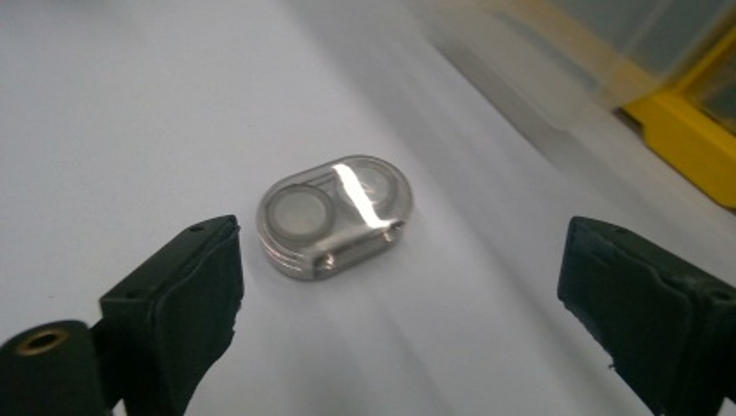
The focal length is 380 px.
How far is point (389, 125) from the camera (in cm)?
20.0
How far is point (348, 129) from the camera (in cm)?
19.5
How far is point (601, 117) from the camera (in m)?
0.226
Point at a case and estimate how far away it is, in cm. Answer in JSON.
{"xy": [335, 214], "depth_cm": 14.8}
